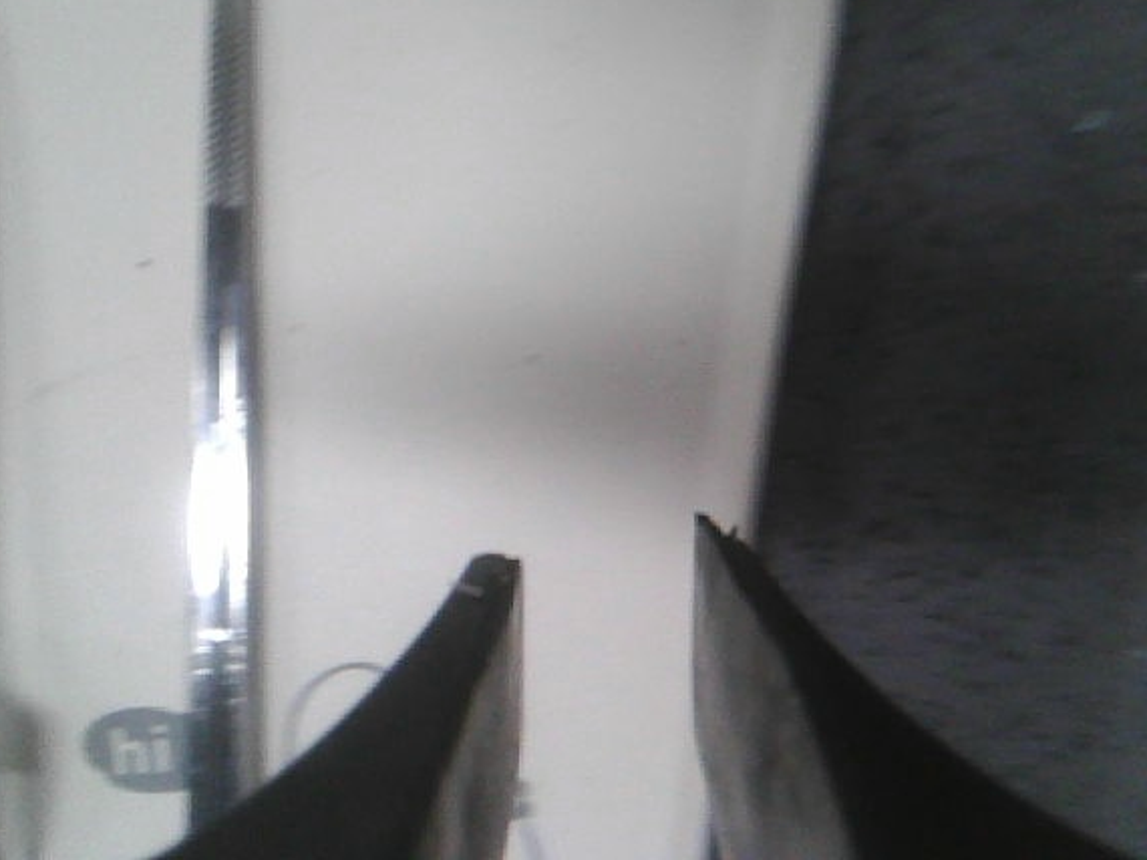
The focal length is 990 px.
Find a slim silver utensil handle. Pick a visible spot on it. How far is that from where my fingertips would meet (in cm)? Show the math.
Where the fingertips would meet: pixel (621, 625), depth ≈ 11.7 cm
Slim silver utensil handle: pixel (224, 472), depth ≈ 19.4 cm
Ahead = object depth - fingertip depth = 19.4 - 11.7 = 7.7 cm
Right of the fingertips ≈ -7.5 cm
Down from the fingertips ≈ -0.9 cm
Total distance = √(ahead² + right² + down²) = √(7.7² + (-7.5)² + (-0.9)²) = 10.8 cm
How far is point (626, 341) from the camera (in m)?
0.189
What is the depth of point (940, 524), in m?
0.194
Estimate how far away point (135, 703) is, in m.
0.201
